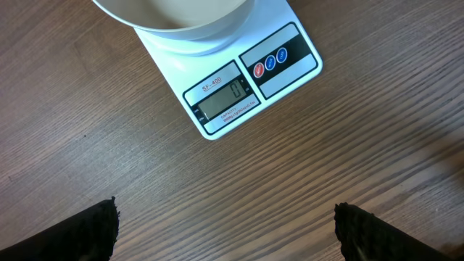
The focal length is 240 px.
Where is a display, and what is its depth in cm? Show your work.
Position in the image: (230, 93)
Opposite edges: (203, 112), (241, 86)
Apparent span = √((241 − 203)² + (112 − 86)²) = 46 px
Physical span ≈ 5.0 cm
Distance = focal length × physical span ÷ apparent span = 240 × 5.0 ÷ 46 = 26.1 cm
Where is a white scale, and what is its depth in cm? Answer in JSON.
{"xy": [230, 72], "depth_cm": 25.2}
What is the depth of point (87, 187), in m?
0.291
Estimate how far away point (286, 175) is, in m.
0.274
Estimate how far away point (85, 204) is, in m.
0.292
